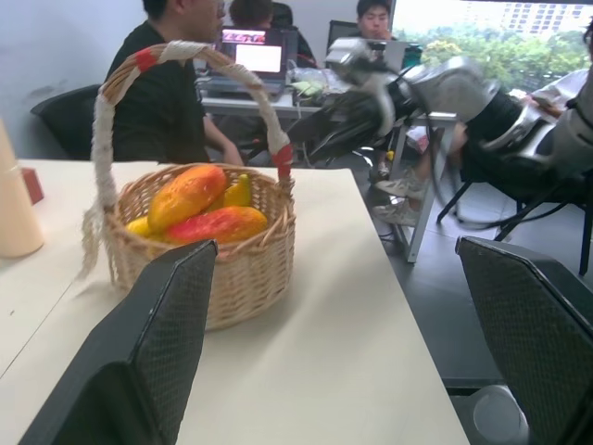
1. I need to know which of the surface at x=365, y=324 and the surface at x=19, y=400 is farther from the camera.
The surface at x=365, y=324.
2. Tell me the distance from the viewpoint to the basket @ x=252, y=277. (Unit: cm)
34.8cm.
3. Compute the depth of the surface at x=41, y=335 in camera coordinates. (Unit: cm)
34.9cm.
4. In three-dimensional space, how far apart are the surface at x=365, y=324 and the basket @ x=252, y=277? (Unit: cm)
13.2cm.
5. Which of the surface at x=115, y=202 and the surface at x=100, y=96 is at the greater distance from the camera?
The surface at x=115, y=202.
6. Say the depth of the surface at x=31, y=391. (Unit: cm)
30.1cm.
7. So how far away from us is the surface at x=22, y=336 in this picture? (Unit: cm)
34.6cm.
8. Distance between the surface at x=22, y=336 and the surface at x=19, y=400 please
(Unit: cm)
7.4cm.
